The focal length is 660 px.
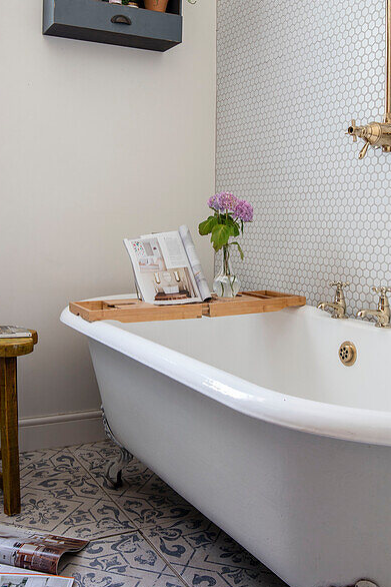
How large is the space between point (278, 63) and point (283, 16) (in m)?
0.18

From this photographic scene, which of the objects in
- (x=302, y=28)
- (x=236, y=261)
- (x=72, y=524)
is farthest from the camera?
(x=236, y=261)

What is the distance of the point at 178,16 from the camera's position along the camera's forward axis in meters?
2.61

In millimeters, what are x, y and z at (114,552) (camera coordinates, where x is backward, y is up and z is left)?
(-1832, -672, 215)

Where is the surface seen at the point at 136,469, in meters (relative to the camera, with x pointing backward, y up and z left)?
(-2.42, -0.61, 0.21)

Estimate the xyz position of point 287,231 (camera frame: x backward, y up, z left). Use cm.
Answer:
(-250, 23, -35)

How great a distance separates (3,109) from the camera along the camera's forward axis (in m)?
2.46

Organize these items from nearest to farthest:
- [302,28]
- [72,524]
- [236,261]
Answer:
[72,524], [302,28], [236,261]

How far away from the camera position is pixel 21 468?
2409mm

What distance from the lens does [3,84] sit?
2.45 meters

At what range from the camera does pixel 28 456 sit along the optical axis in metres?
2.55

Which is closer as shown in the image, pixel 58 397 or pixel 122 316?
pixel 122 316

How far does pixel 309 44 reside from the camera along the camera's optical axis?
233cm

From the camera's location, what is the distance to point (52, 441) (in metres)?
2.65

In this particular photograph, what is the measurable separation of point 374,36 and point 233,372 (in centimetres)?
118

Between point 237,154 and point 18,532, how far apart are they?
167 centimetres

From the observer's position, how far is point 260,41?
2608mm

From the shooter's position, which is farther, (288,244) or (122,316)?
(288,244)

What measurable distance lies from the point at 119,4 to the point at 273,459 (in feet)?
6.32

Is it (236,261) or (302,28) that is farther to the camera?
(236,261)

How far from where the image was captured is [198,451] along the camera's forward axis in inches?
62.1

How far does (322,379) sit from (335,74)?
102cm

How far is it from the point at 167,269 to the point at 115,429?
1.83 feet
